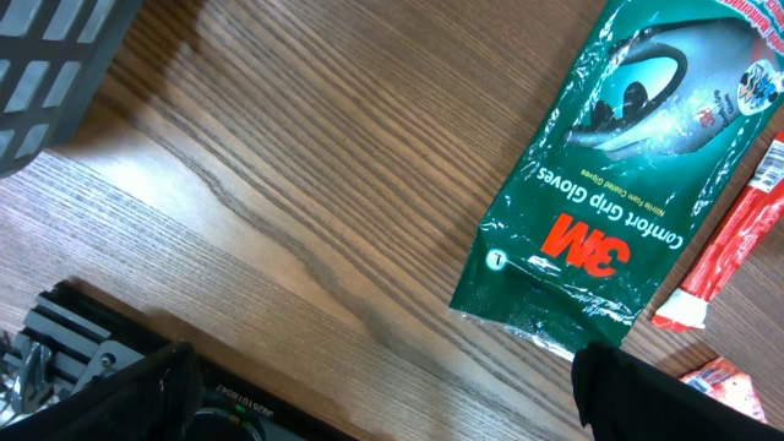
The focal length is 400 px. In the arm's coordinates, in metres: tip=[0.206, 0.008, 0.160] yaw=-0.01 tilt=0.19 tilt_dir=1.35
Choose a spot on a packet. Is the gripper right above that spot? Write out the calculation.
Packet: pixel (750, 221)
Spot straight below the gripper: (380, 201)
Error right in the image ≈ 0.254 m
Error up in the image ≈ -0.010 m
Image right, in the arm's axes = (cos(yaw), sin(yaw)) = (cos(-0.01), sin(-0.01)) = (1.000, -0.010)
Image up, in the arm's axes = (-sin(yaw), cos(yaw)) = (0.010, 1.000)
Move = error right × image right + error up × image up = 0.254 × (1.000, -0.010) + (-0.010) × (0.010, 1.000) = (0.254, -0.013) m
Target = tip + move = (0.206, 0.008) + (0.254, -0.013) = (0.460, -0.005) m
Distance to move = √(0.254² + (-0.013)²) = 0.254 m
Lined up (within 0.02 m)? 0.254 ≥ 0.02, so no
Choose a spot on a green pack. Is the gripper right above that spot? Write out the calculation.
Green pack: pixel (668, 102)
Spot straight below the gripper: (380, 201)
Error right in the image ≈ 0.171 m
Error up in the image ≈ 0.067 m
Image right, in the arm's axes = (cos(yaw), sin(yaw)) = (cos(-0.01), sin(-0.01)) = (1.000, -0.010)
Image up, in the arm's axes = (-sin(yaw), cos(yaw)) = (0.010, 1.000)
Move = error right × image right + error up × image up = 0.171 × (1.000, -0.010) + 0.067 × (0.010, 1.000) = (0.172, 0.065) m
Target = tip + move = (0.206, 0.008) + (0.172, 0.065) = (0.378, 0.073) m
Distance to move = √(0.172² + 0.065²) = 0.184 m
Lined up (within 0.02 m)? 0.184 ≥ 0.02, so no
